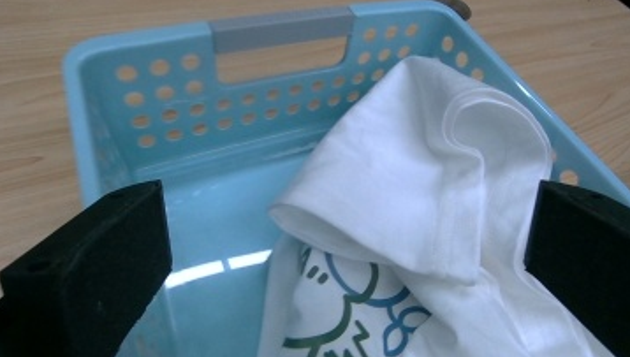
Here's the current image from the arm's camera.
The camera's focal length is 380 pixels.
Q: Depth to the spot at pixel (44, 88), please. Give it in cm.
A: Roughly 24.9 cm.
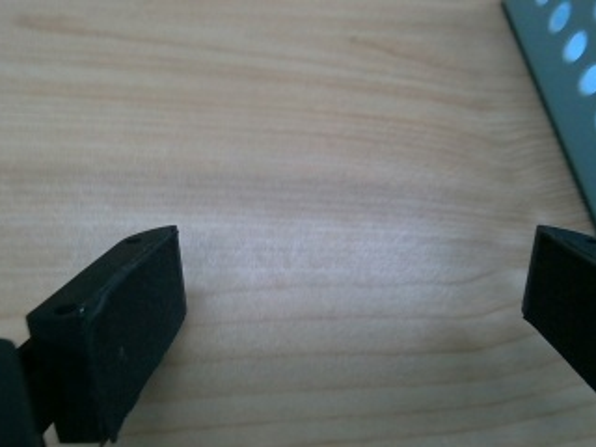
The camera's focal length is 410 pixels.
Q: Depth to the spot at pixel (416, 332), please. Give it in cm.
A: Roughly 10.8 cm.
